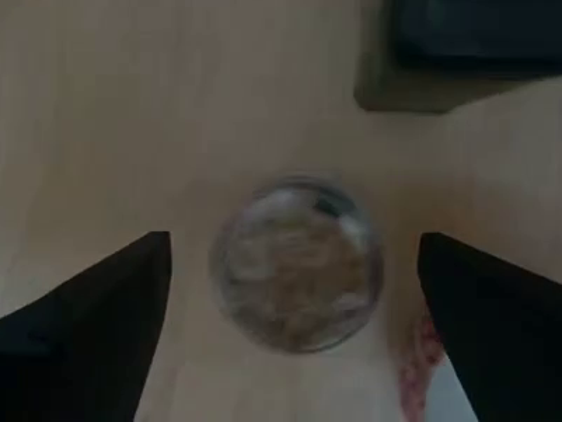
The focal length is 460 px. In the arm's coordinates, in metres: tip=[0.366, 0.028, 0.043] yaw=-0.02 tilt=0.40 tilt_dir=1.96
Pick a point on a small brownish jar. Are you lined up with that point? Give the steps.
Small brownish jar: pixel (297, 265)
Where the gripper would land: (307, 235)
Gap right in the picture ≈ -0.003 m
Gap up in the picture ≈ -0.010 m
Picture right, in the arm's axes = (cos(yaw), sin(yaw)) = (cos(-0.02), sin(-0.02)) = (1.000, -0.020)
Picture up, in the arm's axes = (-sin(yaw), cos(yaw)) = (0.020, 1.000)
Move = gap right · picture right + gap up · picture up = -0.003 · (1.000, -0.020) + (-0.010) · (0.020, 1.000) = (-0.003, -0.010) m
New position = tip + move = (0.366, 0.028) + (-0.003, -0.010) = (0.363, 0.018) m
Distance to move = √((-0.003)² + (-0.010)²) = 0.010 m
Lined up (within 0.02 m)? 0.010 < 0.02, so yes
